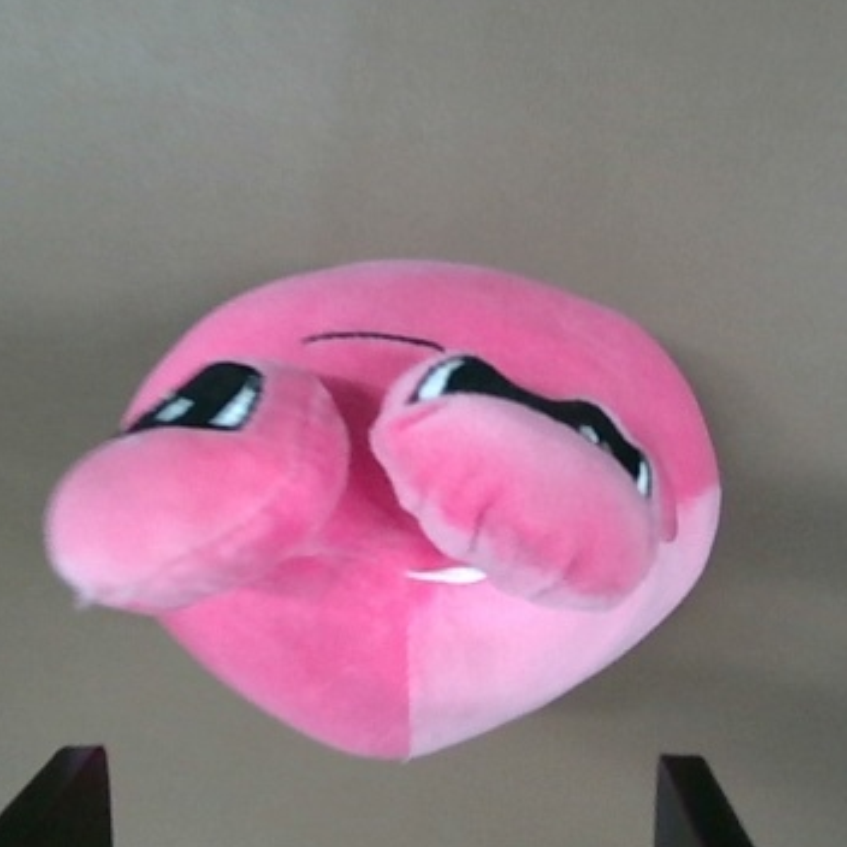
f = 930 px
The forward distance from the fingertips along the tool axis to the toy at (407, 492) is 13 millimeters.
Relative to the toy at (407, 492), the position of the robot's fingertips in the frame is lower.
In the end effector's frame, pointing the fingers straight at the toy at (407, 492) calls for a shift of 3 millimeters to the right and 48 millimeters up.
